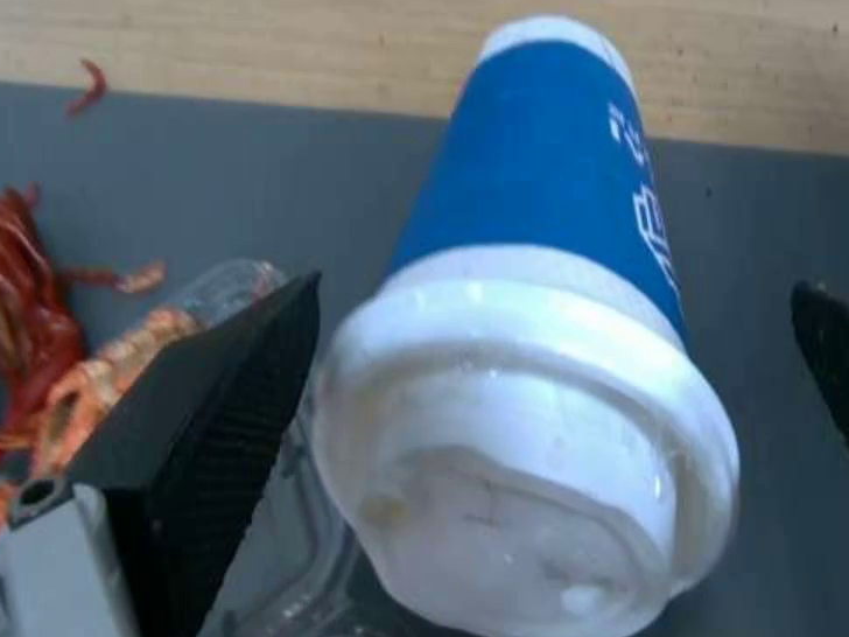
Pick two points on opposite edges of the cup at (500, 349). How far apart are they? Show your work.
True size ~ 8.1 cm
Endpoints: (313, 404), (680, 298)
Apparent size = sqrt((680 - 313)**2 + (404 - 298)**2) = 382 px
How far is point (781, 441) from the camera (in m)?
0.18
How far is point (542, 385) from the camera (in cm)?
9.9
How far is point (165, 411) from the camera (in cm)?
8.1
